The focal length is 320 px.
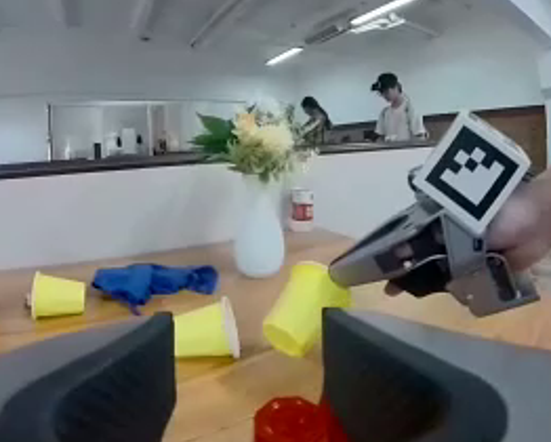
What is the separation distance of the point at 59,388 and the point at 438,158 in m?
0.25

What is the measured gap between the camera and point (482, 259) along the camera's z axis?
0.23m

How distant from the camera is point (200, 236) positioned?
2.708ft

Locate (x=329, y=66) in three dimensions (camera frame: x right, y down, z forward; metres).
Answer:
(1.045, -2.840, 5.390)

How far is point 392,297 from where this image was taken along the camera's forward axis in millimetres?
524

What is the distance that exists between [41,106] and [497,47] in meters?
7.28

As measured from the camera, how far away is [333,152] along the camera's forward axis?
1.00 meters

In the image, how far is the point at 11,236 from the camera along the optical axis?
58.6cm

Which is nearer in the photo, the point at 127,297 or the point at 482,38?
the point at 127,297

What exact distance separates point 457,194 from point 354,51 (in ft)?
19.59

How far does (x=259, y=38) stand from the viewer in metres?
5.22

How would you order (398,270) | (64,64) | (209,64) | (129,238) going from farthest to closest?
(209,64) > (64,64) > (129,238) > (398,270)

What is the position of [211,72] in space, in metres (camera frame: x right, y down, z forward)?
(-1.173, -2.730, 5.318)

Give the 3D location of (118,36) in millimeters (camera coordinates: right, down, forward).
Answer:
(-2748, -3171, 4516)

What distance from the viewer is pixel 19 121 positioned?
412.7 centimetres

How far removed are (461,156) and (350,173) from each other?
86.3 cm

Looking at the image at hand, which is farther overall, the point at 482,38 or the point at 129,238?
the point at 482,38

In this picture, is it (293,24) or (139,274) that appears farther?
(293,24)

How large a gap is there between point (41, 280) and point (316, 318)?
0.40 meters

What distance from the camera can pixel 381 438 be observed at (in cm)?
7.5

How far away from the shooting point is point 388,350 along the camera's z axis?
7.2cm

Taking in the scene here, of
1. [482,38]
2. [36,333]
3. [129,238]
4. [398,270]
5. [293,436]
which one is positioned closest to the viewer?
[293,436]

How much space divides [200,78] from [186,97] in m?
0.45
